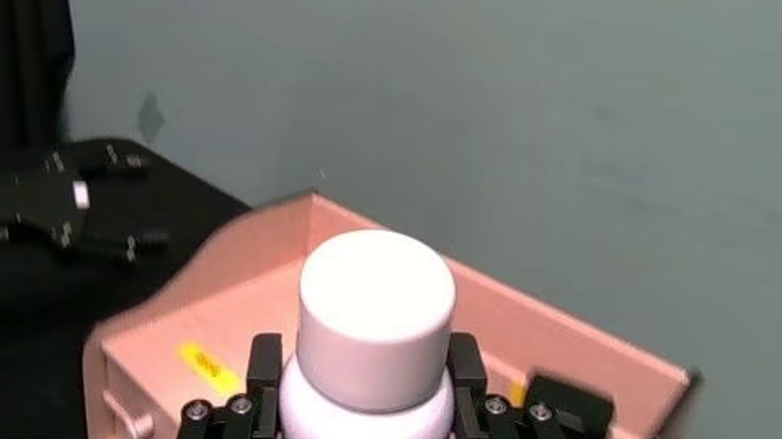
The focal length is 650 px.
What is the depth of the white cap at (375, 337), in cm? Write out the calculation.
True size ~ 3.9 cm
Edges: (371, 411), (381, 230)
Size in pixels = sqrt((381 - 371)**2 + (411 - 230)**2) = 181 px
Distance = focal length * true size / size in pixels = 650 * 3.9 / 181 = 14.0 cm
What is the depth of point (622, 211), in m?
0.473
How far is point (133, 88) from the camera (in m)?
0.938
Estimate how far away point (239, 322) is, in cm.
41.5
